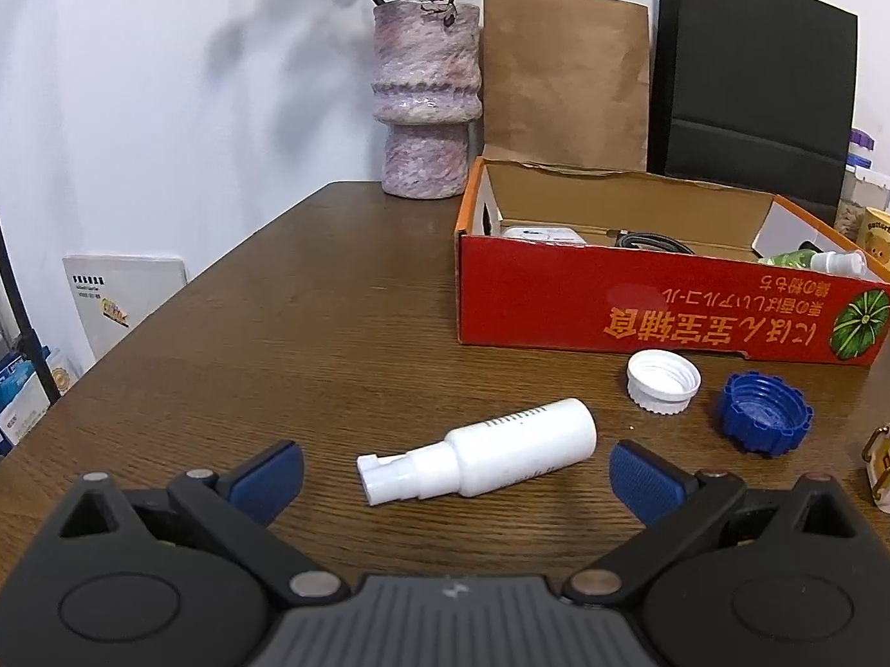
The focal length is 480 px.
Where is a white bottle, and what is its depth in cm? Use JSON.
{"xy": [490, 455], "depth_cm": 17.8}
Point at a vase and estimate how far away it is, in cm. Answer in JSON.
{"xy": [426, 86], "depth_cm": 47.3}
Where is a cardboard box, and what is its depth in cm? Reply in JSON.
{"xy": [597, 295], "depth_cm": 25.8}
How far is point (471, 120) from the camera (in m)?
0.515
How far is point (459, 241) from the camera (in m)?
0.252
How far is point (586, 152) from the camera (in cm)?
52.6
